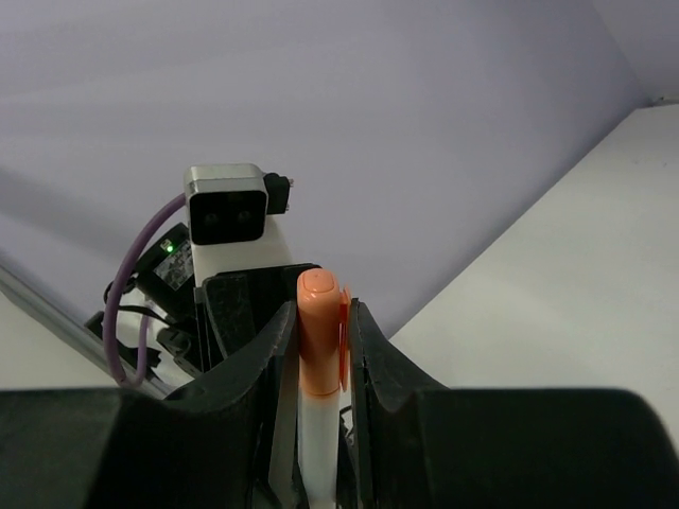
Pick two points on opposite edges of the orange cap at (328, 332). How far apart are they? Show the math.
Real span ≈ 1.2 cm
Edges: (299, 332), (345, 332)
Span in pixels = 345 - 299 = 46 px
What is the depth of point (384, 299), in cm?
80.1
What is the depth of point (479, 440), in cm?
3.1
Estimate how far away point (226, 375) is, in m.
0.081
